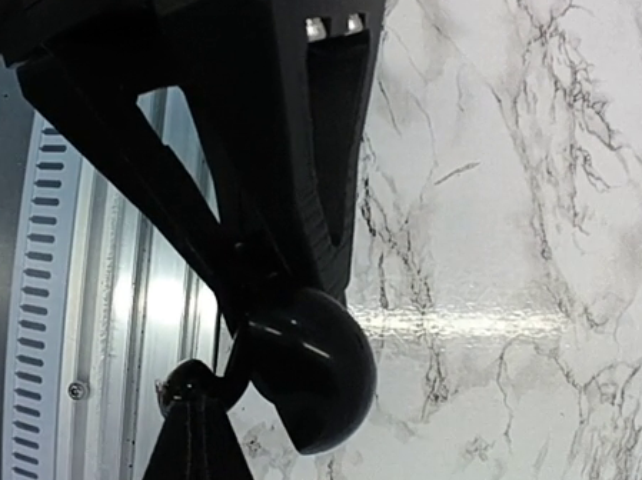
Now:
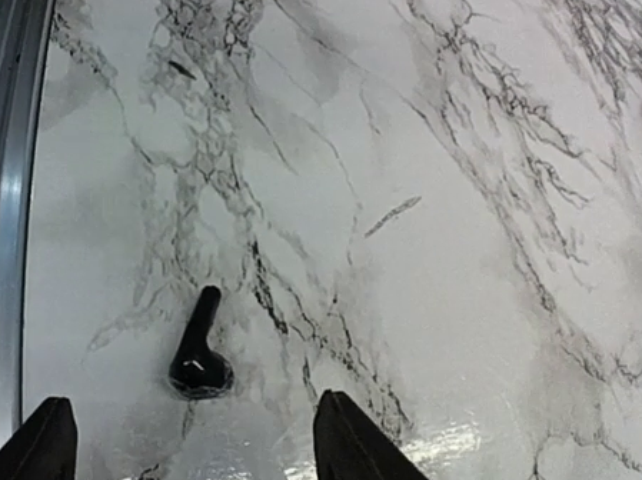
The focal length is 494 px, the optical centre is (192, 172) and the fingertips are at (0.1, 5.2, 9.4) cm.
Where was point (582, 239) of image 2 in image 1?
[592, 215]
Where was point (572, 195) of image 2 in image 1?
[597, 180]
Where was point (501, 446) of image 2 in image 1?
[483, 333]
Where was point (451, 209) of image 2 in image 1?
[497, 174]
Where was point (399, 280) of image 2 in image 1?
[448, 216]
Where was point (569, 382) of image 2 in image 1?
[543, 310]
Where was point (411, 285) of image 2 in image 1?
[455, 220]
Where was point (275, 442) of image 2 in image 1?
[356, 295]
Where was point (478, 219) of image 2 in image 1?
[515, 185]
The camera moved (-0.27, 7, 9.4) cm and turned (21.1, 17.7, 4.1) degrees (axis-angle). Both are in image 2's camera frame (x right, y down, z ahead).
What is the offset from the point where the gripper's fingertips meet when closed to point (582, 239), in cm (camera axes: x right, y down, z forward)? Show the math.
Same point in image 1: (592, 215)
Lens distortion: too large to triangulate
Depth ~ 15.5 cm
Right of the camera ~ 15.8 cm
Down from the camera ~ 2.7 cm
Offset = (right, down, depth) - fingertips = (15.8, 2.7, 15.5) - (0.1, 5.2, 9.4) = (15.7, -2.5, 6.1) cm
Would closing now pinch that exact spot? no
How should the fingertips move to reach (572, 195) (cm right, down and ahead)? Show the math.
Same point in image 1: (597, 180)
Lens distortion: too large to triangulate
Depth ~ 16.7 cm
Right of the camera ~ 16.2 cm
Down from the camera ~ 1.0 cm
Offset = (right, down, depth) - fingertips = (16.2, 1.0, 16.7) - (0.1, 5.2, 9.4) = (16.1, -4.2, 7.3) cm
Would closing now pinch that exact spot? no
